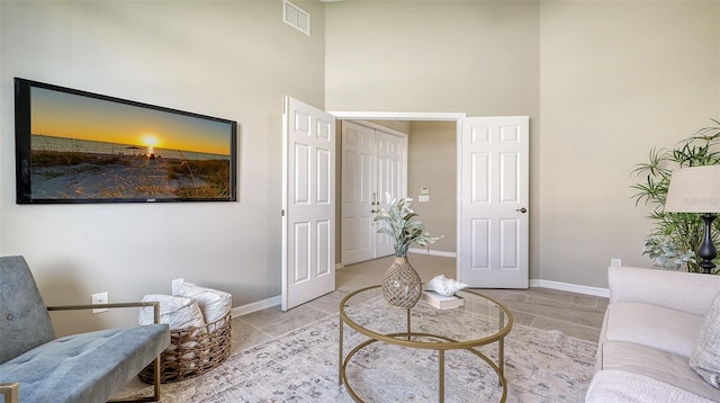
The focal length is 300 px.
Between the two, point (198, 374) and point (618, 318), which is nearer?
point (618, 318)

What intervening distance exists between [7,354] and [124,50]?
179 centimetres

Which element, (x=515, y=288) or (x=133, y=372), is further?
(x=515, y=288)

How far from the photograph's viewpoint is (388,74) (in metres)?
3.37

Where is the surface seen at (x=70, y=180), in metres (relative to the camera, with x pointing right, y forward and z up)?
(-1.72, 1.80, 0.12)

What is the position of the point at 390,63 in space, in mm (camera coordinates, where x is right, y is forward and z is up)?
(344, 3381, 1534)

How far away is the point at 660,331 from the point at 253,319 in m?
2.54

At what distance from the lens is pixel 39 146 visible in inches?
66.9

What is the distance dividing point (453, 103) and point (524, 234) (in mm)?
1684

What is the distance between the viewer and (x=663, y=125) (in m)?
2.89

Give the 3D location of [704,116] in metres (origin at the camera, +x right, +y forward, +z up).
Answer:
(3.13, 2.75, 0.77)

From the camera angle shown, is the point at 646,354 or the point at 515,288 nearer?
the point at 646,354

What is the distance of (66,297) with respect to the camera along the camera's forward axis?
1815 mm

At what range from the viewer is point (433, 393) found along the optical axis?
1583mm

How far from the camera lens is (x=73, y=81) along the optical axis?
5.98 feet

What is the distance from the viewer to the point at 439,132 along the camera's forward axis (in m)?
5.68

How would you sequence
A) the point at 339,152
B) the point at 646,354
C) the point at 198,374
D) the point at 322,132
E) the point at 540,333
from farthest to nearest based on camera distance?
the point at 339,152
the point at 322,132
the point at 540,333
the point at 198,374
the point at 646,354

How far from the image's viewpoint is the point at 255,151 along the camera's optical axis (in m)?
2.75

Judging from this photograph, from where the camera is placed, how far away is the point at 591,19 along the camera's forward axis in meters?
3.19

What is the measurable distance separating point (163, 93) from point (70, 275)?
131 centimetres

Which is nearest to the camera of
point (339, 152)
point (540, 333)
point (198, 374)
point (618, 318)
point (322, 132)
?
point (618, 318)

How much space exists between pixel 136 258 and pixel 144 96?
3.65ft

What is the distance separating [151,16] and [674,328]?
3.42 meters
